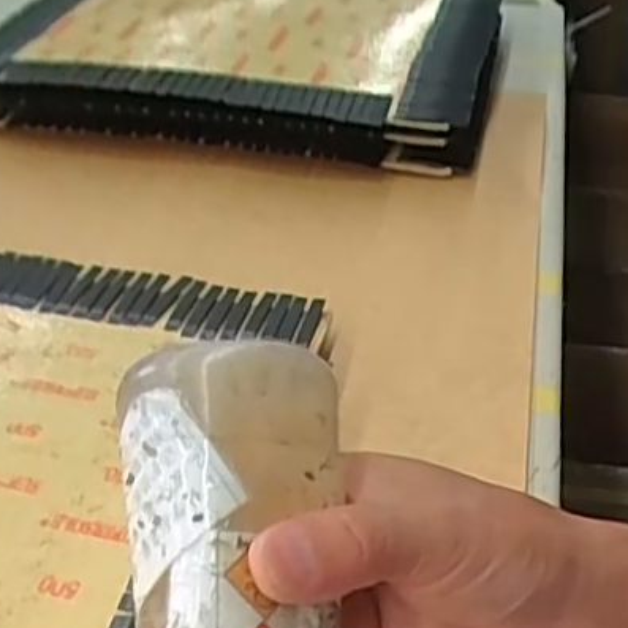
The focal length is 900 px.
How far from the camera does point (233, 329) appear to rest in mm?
557

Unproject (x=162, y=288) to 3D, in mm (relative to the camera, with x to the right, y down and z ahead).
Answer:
(-101, -17, 603)

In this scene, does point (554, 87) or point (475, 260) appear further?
point (554, 87)

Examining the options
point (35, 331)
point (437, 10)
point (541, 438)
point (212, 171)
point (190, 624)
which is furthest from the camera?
point (437, 10)

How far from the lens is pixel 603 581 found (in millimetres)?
275

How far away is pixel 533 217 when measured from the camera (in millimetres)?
719

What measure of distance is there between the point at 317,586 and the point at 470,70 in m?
0.654

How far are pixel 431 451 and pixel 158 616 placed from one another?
0.290m

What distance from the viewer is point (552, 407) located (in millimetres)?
526

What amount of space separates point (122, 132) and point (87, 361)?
0.293 m

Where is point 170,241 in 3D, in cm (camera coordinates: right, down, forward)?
(-10.9, -5.5, 68.9)

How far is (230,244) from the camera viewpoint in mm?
675

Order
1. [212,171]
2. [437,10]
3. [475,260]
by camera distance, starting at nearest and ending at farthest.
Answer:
[475,260] < [212,171] < [437,10]

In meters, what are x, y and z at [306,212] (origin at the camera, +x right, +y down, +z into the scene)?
(-0.006, -0.078, 0.702)

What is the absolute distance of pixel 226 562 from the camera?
228 mm

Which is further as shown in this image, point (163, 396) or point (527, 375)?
point (527, 375)

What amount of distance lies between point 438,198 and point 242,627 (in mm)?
542

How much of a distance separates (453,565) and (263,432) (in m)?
0.066

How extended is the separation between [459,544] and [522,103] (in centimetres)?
74.1

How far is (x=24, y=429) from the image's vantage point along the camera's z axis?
48.7 cm

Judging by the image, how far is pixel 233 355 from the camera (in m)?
0.246

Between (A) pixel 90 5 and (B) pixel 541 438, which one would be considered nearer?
(B) pixel 541 438

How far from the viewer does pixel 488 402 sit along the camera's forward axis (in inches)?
20.56
